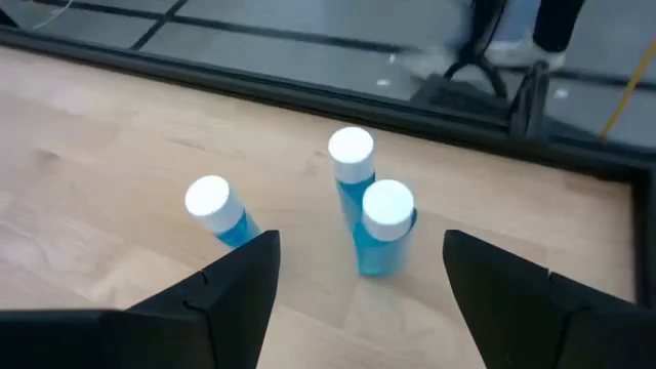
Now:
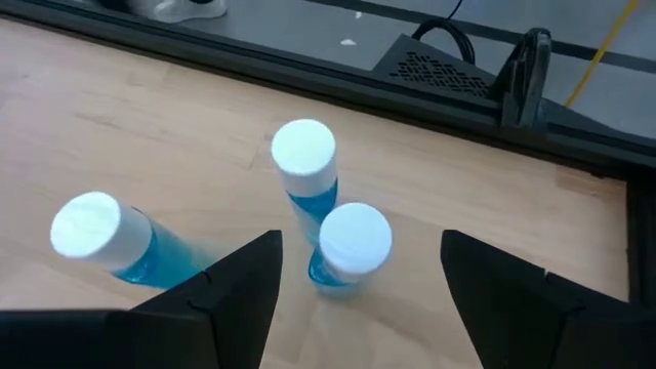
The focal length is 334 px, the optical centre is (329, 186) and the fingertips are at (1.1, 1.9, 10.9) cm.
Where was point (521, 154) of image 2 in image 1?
[534, 163]
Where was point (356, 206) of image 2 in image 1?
[386, 183]
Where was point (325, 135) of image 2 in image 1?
[366, 137]
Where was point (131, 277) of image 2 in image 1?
[226, 238]
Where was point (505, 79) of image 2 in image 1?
[515, 103]
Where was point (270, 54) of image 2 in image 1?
[320, 90]
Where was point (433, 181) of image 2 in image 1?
[457, 187]
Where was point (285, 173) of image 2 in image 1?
[338, 163]
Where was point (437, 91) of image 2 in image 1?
[457, 114]
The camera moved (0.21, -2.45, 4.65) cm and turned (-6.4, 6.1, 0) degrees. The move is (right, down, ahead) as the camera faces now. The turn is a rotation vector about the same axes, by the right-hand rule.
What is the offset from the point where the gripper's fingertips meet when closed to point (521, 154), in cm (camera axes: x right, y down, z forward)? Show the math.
Same point in image 1: (534, 163)
Lens distortion: small
Corrected for the turn = (534, 163) rotated by (6.4, -6.1, 0) degrees = (490, 127)
Parallax in x = 490 - 521 = -31 px
Pixels from centre = 490 - 329 = 161 px
Depth = (focal length × move right - pixels from centre × move ahead) / parallax = (334 × 0.21 - 161 × 4.65) / (-31) = (70.14 - 748.65) / (-31) = -678.51 / (-31) = 21.9 cm
Right of the camera = (x - centre x) × depth / focal length = (521 - 329) × 21.9 / 334 = 12.6 cm
Down from the camera = (y - centre y) × depth / focal length = (154 - 186) × 21.9 / 334 = -2.1 cm
From the fingertips = (right, down, depth) - fingertips = (12.6, -2.1, 21.9) - (1.1, 1.9, 10.9) = (11.5, -4.0, 11.0) cm
Between the fingers? no
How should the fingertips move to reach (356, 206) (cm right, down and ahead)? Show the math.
Same point in image 1: (386, 183)
Lens distortion: small
Corrected for the turn = (386, 183) rotated by (6.4, -6.1, 0) degrees = (350, 146)
Parallax in y = 146 - 206 = -60 px
Pixels from centre = 146 - 186 = -40 px
Depth = (focal length × move down - pixels from centre × move ahead) / parallax = (334 × (-2.45) - (-40) × 4.65) / (-60) = (-818.3 - (-186)) / (-60) = -632.3 / (-60) = 10.5 cm
Right of the camera = (x - centre x) × depth / focal length = (356 - 329) × 10.5 / 334 = 0.8 cm
Down from the camera = (y - centre y) × depth / focal length = (206 - 186) × 10.5 / 334 = 0.6 cm
From the fingertips = (right, down, depth) - fingertips = (0.8, 0.6, 10.5) - (1.1, 1.9, 10.9) = (-0.3, -1.3, -0.4) cm
Between the fingers? maybe
